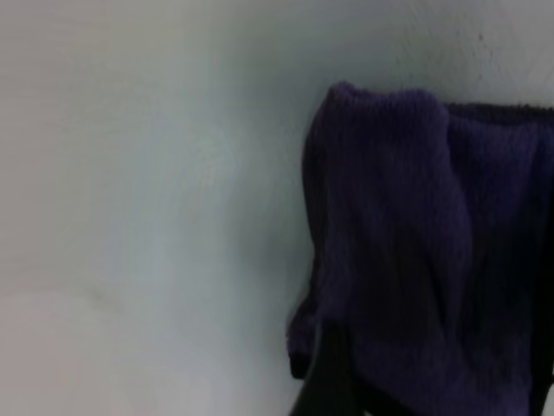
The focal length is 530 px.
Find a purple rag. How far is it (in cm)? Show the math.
Location: (428, 192)
Edges: (313, 242), (537, 265)
Size in the image = sqrt((537 - 313)**2 + (265 - 242)**2) = 225 px
Physical size ~ 7.9 cm
Distance = focal length * physical size / size in the image = 530 * 7.9 / 225 = 18.6 cm
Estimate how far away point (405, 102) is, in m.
0.169
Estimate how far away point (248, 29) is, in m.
0.185
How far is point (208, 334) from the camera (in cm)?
19.9
